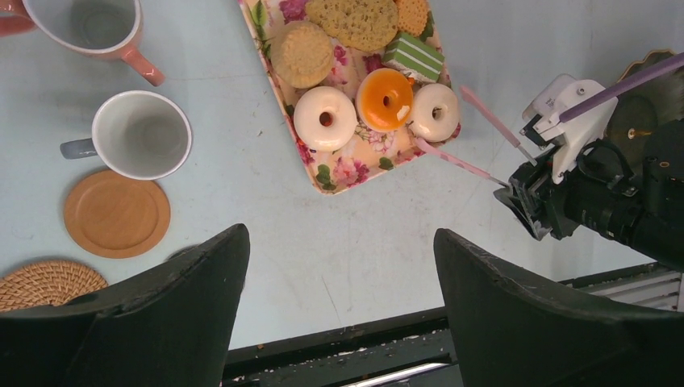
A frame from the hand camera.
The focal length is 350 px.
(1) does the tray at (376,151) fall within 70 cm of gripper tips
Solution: Yes
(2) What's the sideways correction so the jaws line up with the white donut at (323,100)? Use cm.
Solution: Left by 1.8 cm
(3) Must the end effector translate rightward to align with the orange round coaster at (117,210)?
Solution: No
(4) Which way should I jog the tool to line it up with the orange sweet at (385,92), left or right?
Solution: Right
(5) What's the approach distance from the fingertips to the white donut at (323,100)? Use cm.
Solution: 22.5 cm
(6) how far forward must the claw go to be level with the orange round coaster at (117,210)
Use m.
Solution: 0.121 m
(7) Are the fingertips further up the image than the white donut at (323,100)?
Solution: No
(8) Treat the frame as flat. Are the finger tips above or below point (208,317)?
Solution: Above
